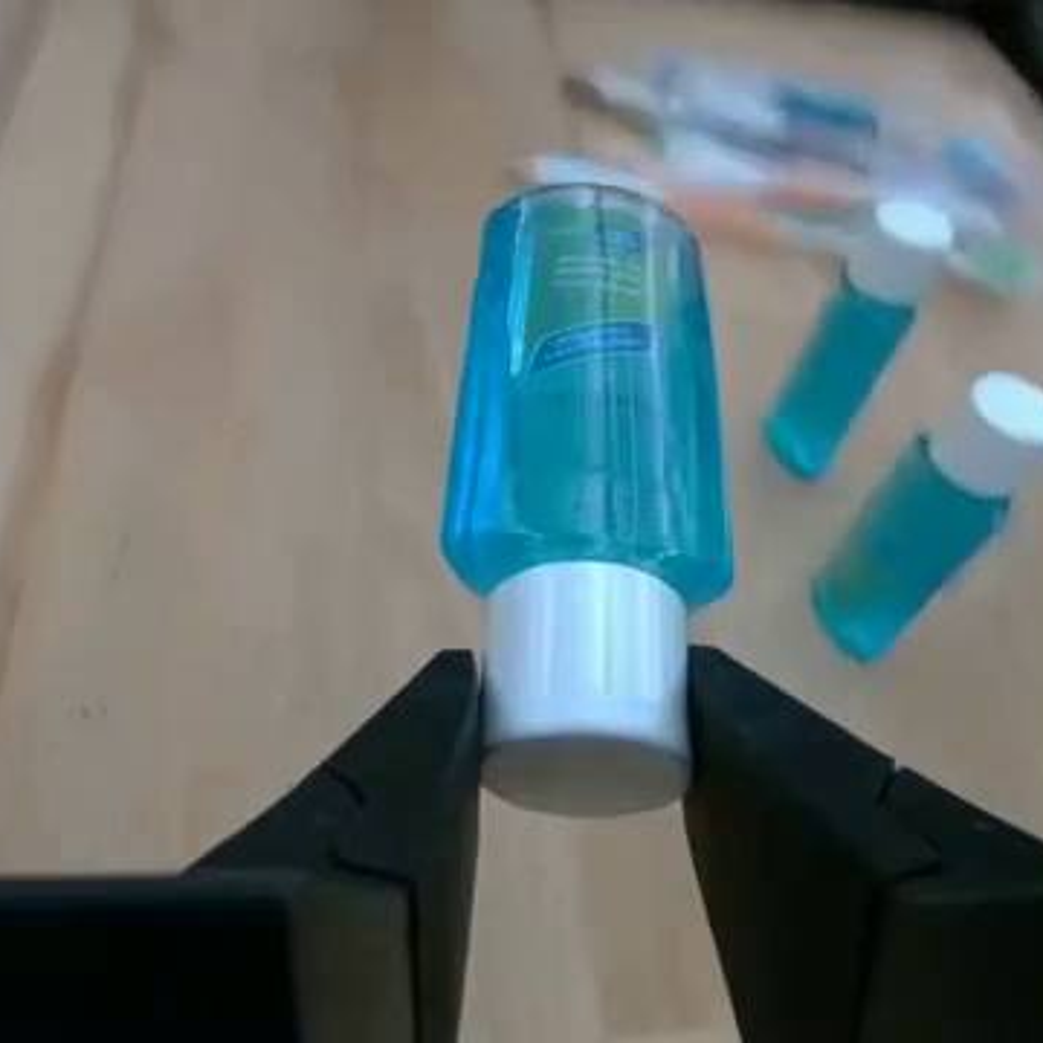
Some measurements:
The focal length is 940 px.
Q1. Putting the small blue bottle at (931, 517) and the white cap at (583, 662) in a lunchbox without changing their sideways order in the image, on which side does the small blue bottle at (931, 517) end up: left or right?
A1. right

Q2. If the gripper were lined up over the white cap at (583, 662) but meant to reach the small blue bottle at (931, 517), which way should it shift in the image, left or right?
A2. right

